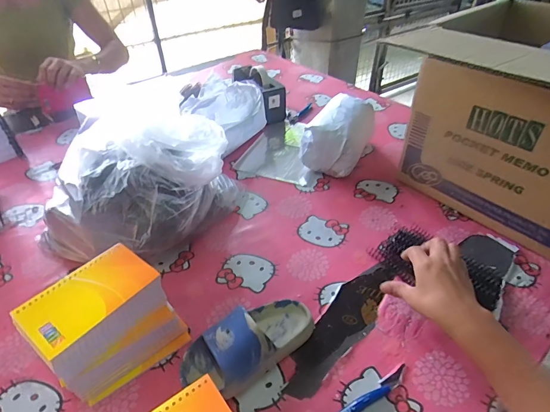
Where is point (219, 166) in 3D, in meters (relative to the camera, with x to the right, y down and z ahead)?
(-0.090, -0.064, 0.588)

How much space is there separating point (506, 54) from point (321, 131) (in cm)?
31.9

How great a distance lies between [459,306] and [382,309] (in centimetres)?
11.8

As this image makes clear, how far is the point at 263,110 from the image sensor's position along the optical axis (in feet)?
2.825

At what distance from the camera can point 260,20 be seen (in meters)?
2.050

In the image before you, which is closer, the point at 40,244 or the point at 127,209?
the point at 127,209

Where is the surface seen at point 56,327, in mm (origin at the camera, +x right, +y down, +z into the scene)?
(-222, 124, 369)

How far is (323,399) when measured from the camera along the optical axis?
1.376 feet

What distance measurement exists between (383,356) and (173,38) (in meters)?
1.801

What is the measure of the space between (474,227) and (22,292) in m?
0.734

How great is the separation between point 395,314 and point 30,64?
1.296m

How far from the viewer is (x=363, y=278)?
55.9 centimetres

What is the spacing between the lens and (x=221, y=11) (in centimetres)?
190.7

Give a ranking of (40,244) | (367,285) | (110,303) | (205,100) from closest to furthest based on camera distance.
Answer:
(110,303)
(367,285)
(40,244)
(205,100)

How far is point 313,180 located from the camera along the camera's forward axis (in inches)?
29.59

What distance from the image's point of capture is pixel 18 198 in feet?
2.396

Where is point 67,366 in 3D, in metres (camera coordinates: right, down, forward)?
(-0.206, 0.159, 0.359)

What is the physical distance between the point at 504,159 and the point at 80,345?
0.619 meters

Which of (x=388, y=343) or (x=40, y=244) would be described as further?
(x=40, y=244)

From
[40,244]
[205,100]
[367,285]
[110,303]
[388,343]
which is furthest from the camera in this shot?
[205,100]

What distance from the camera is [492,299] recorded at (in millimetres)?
496

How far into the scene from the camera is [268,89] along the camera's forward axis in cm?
92.0
